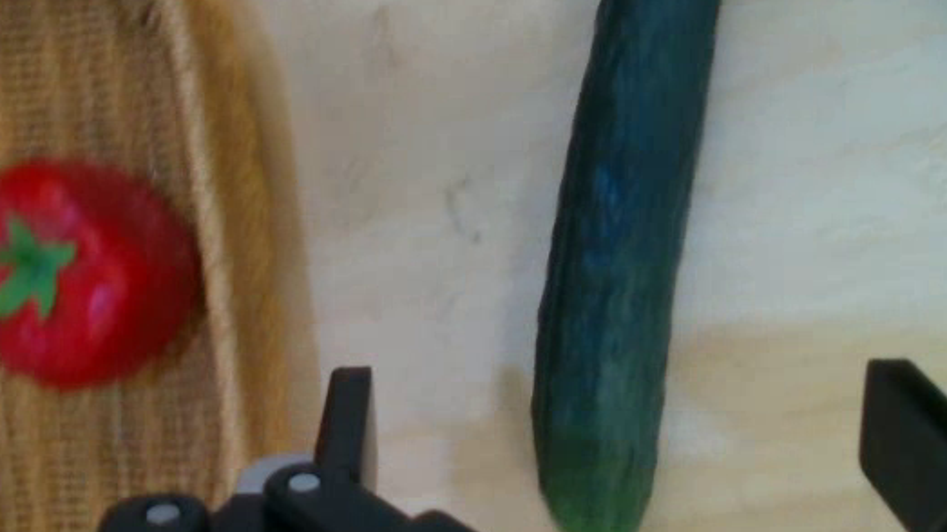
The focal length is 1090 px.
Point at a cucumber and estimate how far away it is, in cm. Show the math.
Location: (643, 136)
Edge pixels: (568, 150), (694, 172)
Size in the image = √((694 - 568)² + (172 - 150)²) = 128 px
Actual size ≈ 3.7 cm
Distance from the camera = focal length · actual size / size in the image = 1090 · 3.7 / 128 = 31.5 cm
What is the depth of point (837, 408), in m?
0.327
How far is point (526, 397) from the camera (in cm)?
36.7
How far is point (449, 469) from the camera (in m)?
0.379
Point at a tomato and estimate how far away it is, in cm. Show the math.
Location: (73, 272)
Edge pixels: (18, 374), (133, 177)
Size in the image = √((133 - 18)² + (374 - 177)²) = 228 px
Actual size ≈ 7.9 cm
Distance from the camera = focal length · actual size / size in the image = 1090 · 7.9 / 228 = 37.8 cm
